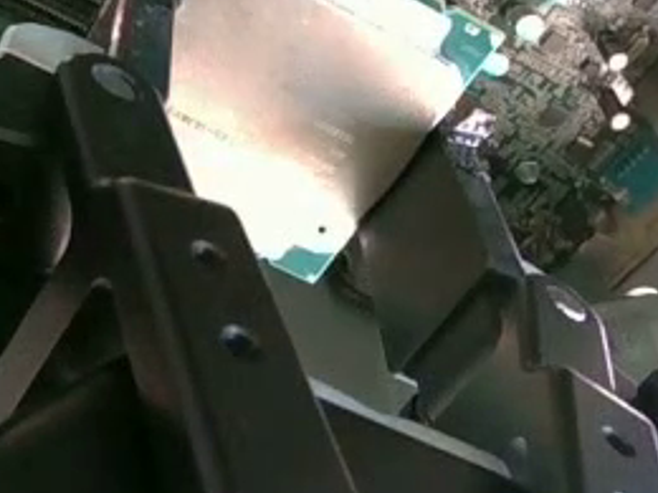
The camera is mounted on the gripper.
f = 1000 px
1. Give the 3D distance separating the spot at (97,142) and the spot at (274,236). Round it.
3 inches
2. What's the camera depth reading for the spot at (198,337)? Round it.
3 inches
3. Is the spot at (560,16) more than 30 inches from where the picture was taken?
no
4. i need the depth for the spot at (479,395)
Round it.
5 inches
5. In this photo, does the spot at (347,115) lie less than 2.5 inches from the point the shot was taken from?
no
